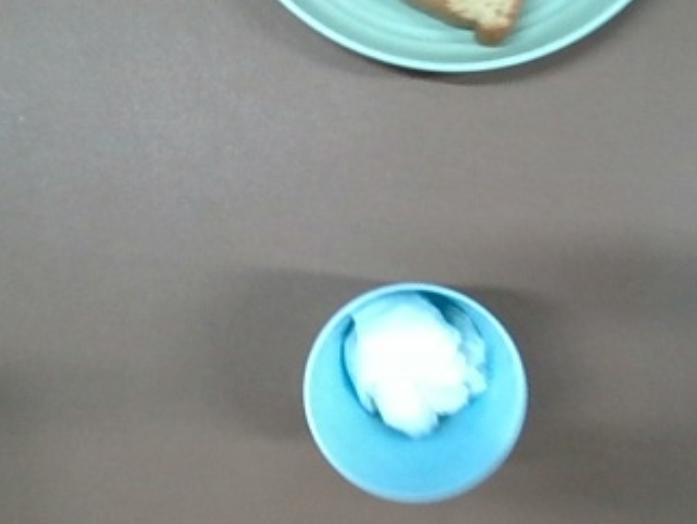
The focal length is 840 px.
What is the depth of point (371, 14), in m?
0.346
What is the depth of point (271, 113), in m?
0.359
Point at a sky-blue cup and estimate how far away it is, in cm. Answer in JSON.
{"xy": [436, 466], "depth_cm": 32.0}
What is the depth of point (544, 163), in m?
0.361
